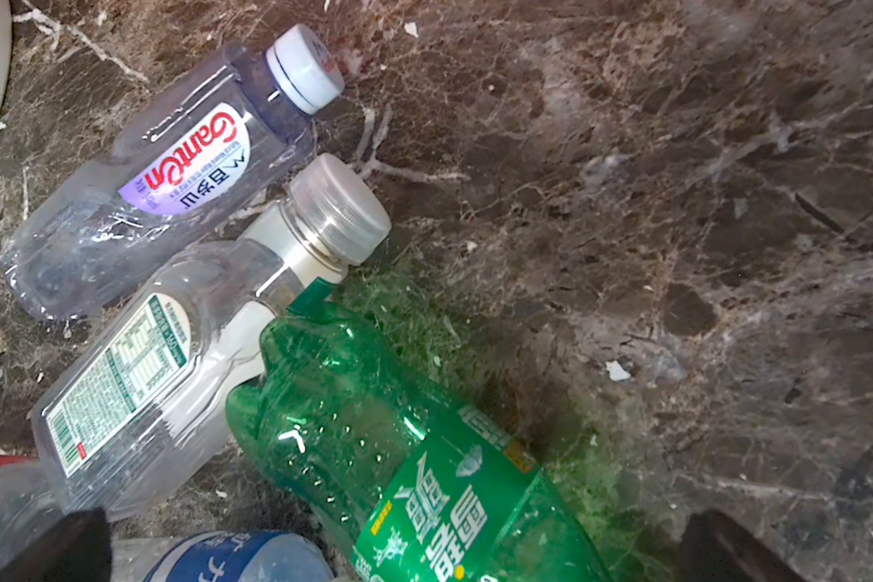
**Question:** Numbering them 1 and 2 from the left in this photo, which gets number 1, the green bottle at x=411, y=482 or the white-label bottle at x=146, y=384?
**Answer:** the white-label bottle

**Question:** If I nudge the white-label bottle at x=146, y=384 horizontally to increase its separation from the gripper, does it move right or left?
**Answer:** left

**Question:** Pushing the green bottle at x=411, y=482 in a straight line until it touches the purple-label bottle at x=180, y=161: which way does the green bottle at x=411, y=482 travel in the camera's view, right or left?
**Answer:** left

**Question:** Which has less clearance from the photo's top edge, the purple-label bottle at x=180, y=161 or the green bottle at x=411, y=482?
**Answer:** the purple-label bottle

